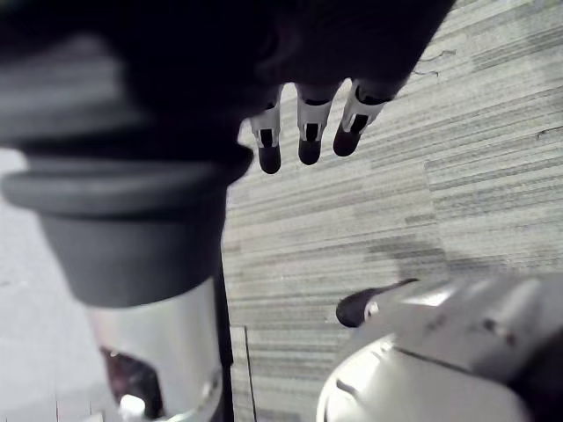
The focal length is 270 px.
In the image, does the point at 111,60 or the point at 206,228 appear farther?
the point at 206,228

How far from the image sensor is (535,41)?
484 mm

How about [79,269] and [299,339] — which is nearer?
[79,269]

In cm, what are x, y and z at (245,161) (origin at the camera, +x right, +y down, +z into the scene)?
(-0.7, -1.6, 6.9)

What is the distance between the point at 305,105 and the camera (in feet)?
0.431

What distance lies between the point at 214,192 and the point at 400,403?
0.156 meters

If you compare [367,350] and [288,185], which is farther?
[288,185]

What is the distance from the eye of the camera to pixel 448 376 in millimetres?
146

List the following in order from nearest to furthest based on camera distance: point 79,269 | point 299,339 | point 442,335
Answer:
point 79,269, point 442,335, point 299,339

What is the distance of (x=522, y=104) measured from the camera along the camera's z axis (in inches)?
19.24

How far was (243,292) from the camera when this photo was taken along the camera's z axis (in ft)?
2.449

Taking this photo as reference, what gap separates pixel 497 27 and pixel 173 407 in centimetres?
78.5

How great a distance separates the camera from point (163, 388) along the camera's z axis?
8.0 centimetres

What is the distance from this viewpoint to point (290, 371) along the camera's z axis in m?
0.662

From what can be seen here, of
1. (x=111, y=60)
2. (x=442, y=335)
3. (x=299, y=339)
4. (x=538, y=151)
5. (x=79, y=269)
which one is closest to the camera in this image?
(x=111, y=60)

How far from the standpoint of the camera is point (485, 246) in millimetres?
505

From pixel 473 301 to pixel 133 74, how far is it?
256 millimetres

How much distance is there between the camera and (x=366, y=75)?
6.6cm

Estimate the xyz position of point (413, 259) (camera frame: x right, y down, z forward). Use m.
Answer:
(0.295, 0.080, 0.560)

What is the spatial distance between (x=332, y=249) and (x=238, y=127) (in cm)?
60.2

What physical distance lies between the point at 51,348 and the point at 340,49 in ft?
1.834

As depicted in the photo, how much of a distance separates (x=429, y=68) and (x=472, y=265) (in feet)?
1.391

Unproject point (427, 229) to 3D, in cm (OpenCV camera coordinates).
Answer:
(31.9, 1.5, 55.3)
